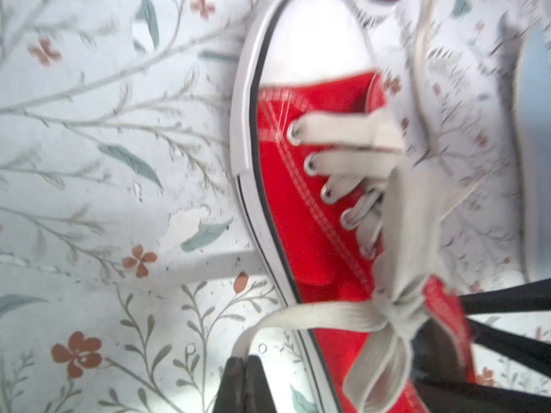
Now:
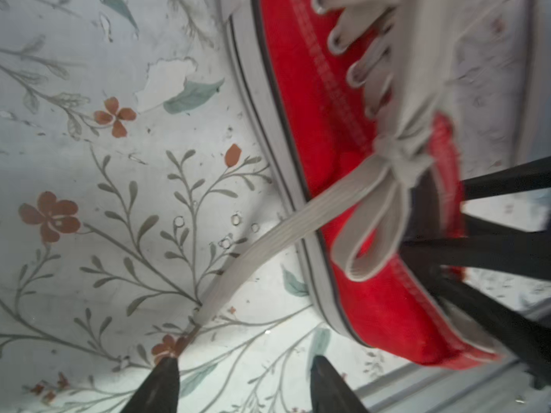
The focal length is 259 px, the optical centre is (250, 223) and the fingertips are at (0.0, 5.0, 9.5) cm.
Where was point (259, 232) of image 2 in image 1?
[267, 352]
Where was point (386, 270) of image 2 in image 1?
[399, 403]
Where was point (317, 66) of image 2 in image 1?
[313, 213]
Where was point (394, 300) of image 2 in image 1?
out of view
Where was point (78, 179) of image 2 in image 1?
[104, 318]
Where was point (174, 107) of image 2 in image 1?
[189, 246]
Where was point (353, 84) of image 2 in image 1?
[347, 227]
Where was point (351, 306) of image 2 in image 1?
out of view
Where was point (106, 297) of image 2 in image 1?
out of view
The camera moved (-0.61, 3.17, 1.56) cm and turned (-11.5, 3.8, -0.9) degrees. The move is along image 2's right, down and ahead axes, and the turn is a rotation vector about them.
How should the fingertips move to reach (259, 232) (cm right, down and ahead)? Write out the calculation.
In image 1: (267, 352)
Lens distortion: small, but non-square pixels can throw off triangulation
Estimated depth ≈ 13.3 cm
Right of the camera = (x - centre x) * depth / focal length = (259 - 250) * 13.3 / 259 = 0.5 cm
Down from the camera = (y - centre y) * depth / focal length = (232 - 223) * 13.3 / 259 = 0.5 cm
From the fingertips = (right, down, depth) - fingertips = (0.5, 0.5, 13.3) - (0.0, 5.0, 9.5) = (0.5, -4.5, 3.8) cm
Between the fingers? no
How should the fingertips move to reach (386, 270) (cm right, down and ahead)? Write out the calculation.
In image 1: (399, 403)
Lens distortion: small, but non-square pixels can throw off triangulation
Estimated depth ≈ 10.8 cm
Right of the camera ≈ 5.7 cm
Down from the camera ≈ 1.8 cm
From the fingertips = (right, down, depth) - fingertips = (5.7, 1.8, 10.8) - (0.0, 5.0, 9.5) = (5.7, -3.2, 1.3) cm
Between the fingers? no
